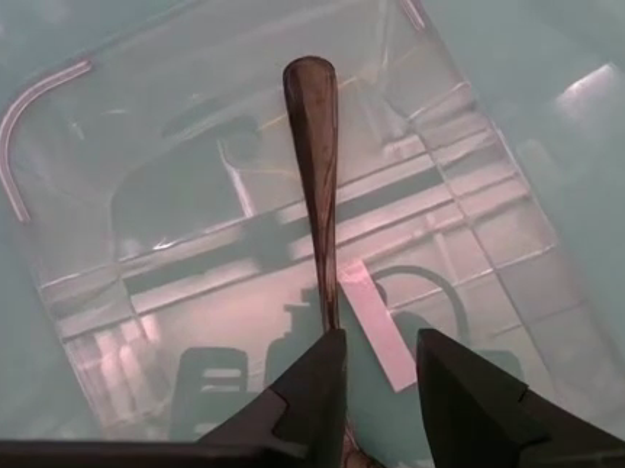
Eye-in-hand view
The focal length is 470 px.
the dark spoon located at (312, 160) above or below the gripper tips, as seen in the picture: Above.
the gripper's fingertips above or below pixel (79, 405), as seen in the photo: Above.
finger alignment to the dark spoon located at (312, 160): 1.8 cm to the left, 3.7 cm up.
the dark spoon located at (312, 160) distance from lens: 14.4 cm.
